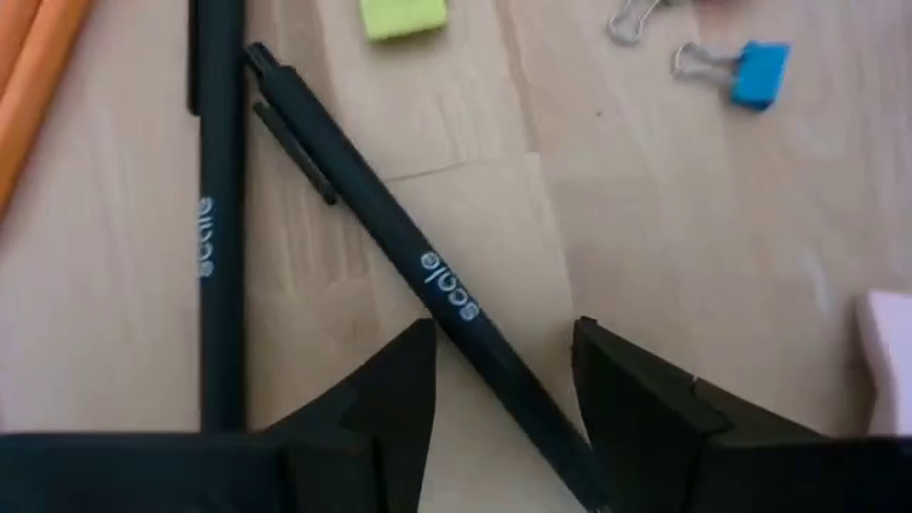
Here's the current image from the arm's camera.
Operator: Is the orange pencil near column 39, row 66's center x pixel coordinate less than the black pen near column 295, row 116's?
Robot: yes
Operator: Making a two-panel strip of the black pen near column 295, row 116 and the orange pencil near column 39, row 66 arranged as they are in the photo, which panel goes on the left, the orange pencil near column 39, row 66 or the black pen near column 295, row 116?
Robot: the orange pencil
